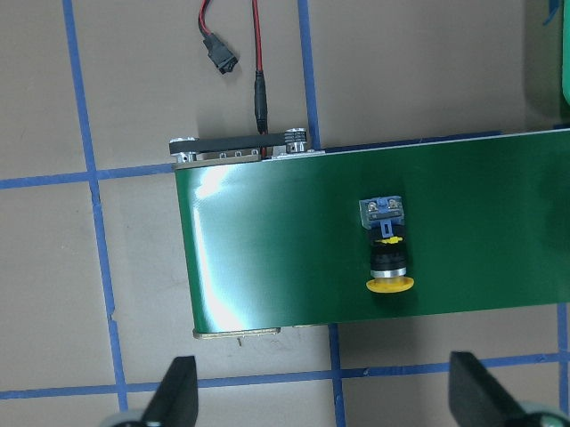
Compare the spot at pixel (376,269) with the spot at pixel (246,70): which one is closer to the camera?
The spot at pixel (376,269).
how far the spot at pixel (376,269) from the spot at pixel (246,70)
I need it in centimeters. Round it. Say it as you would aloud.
Twenty-four centimetres.
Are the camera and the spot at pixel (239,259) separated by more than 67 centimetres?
No.
